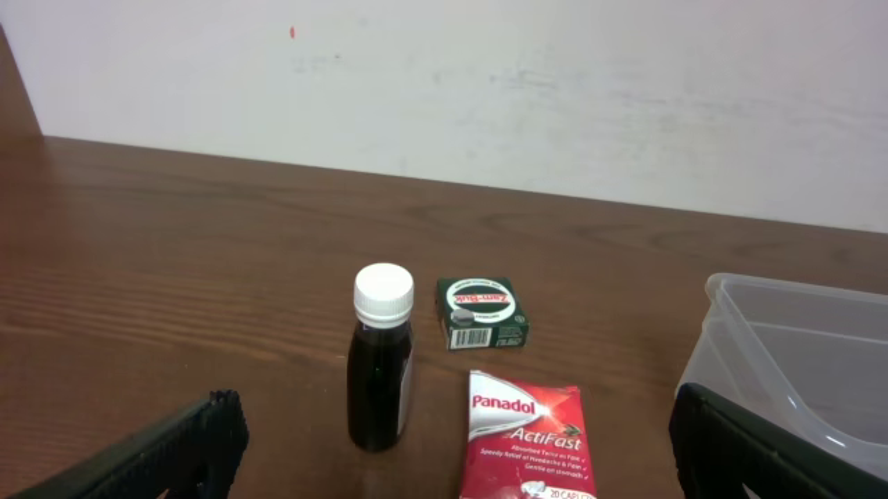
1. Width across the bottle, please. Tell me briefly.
The estimated width of the bottle is 3.3 cm.
